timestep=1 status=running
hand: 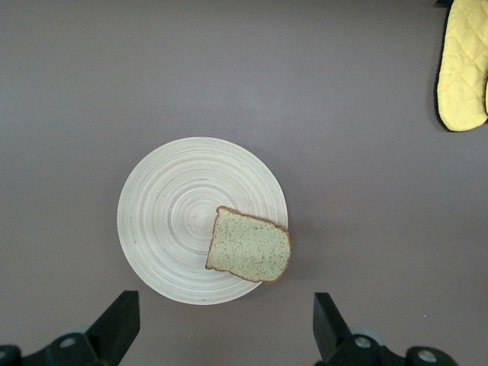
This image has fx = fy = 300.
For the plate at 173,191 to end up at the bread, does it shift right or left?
right

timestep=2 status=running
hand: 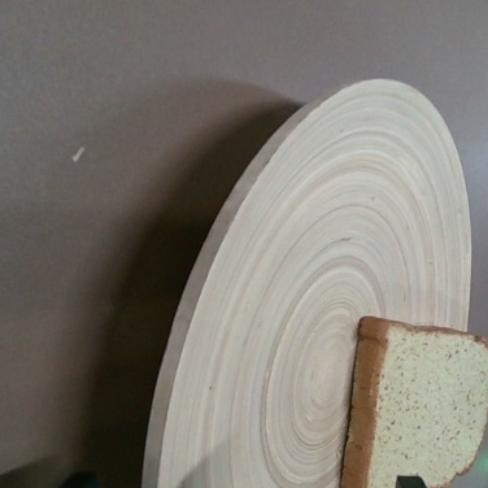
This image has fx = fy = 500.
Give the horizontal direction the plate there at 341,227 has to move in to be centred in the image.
left

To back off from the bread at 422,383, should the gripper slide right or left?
left

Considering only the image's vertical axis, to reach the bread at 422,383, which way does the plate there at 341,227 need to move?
down

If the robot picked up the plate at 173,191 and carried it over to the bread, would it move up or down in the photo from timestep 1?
down

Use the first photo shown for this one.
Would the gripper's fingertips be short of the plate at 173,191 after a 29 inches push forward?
nope

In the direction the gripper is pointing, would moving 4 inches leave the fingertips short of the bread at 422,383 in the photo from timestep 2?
yep

